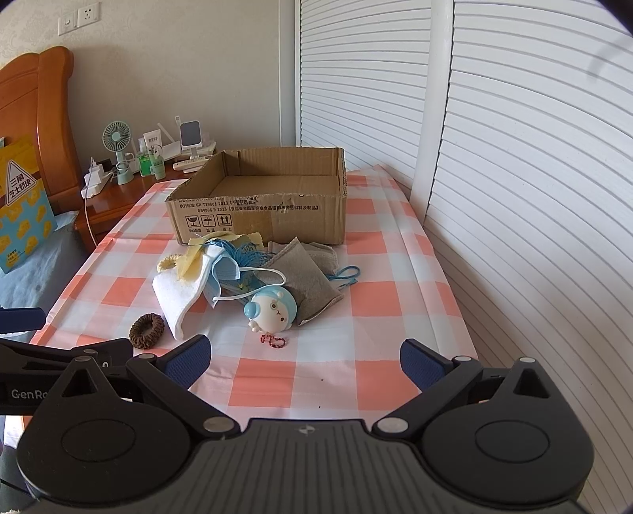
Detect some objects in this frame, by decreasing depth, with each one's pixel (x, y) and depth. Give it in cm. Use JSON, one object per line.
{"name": "green plastic bottle", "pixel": [145, 163], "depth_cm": 77.5}
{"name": "white power strip", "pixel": [93, 189], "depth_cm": 72.0}
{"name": "green handheld fan", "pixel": [116, 136], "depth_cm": 70.4}
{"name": "gray fabric pouch", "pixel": [325, 257], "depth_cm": 36.8}
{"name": "cardboard box", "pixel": [264, 205], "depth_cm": 36.4}
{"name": "yellow cloth", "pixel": [183, 264], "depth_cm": 32.0}
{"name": "gray fabric pouch", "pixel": [312, 291], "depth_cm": 30.1}
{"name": "white cloth", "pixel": [175, 296], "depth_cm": 28.6}
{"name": "brown hair tie", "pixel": [144, 333], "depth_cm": 28.3}
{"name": "blue face mask", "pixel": [223, 267], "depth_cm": 27.6}
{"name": "blue and white toy", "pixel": [272, 310], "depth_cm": 26.7}

